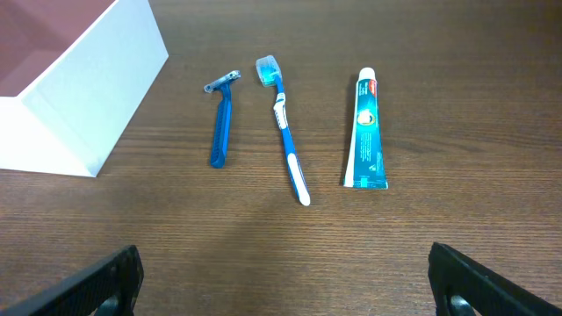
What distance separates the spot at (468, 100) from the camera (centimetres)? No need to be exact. 31 cm.
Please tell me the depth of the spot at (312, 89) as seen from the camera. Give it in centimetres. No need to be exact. 33 cm.
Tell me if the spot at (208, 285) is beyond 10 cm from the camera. Yep.
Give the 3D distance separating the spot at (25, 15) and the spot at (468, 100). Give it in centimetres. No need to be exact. 53 cm.
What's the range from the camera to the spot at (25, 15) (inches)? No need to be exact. 14 in.
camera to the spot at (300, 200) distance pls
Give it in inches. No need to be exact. 9 in.
